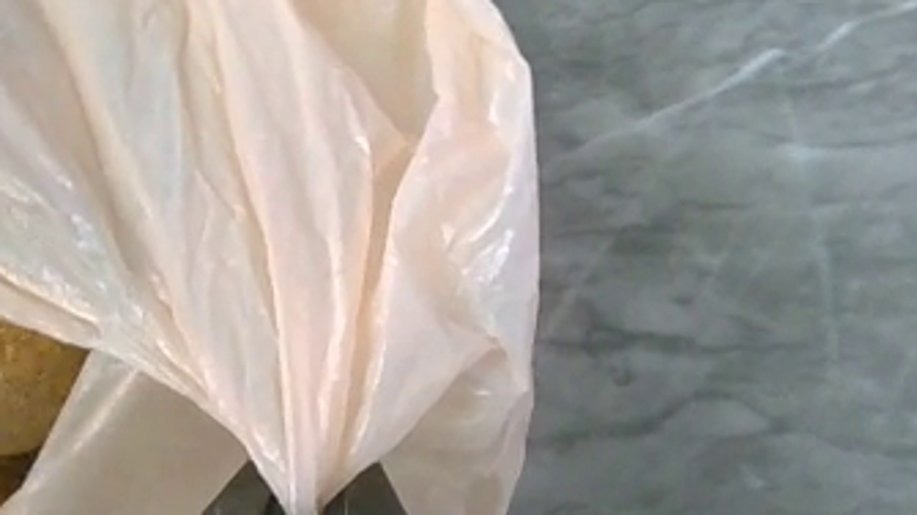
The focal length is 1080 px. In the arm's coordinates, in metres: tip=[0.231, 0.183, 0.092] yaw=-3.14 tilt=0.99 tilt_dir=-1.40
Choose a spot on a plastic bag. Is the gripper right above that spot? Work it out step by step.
Plastic bag: at (69, 1)
Spot straight below the gripper: (434, 445)
Offset right in the image: about -0.042 m
Offset up in the image: about 0.070 m
Image right, in the arm's axes = (cos(yaw), sin(yaw)) = (cos(-3.14), sin(-3.14)) = (-1.000, -0.002)
Image up, in the arm's axes = (-sin(yaw), cos(yaw)) = (0.002, -1.000)
Move = offset right * image right + offset up * image up = -0.042 * (-1.000, -0.002) + 0.070 * (0.002, -1.000) = (0.042, -0.070) m
New position = tip + move = (0.231, 0.183) + (0.042, -0.070) = (0.273, 0.113) m
Distance to move = sqrt(0.042^2 + (-0.070)^2) = 0.082 m
Lined up (within 0.02 m)? 0.082 >= 0.02, so no
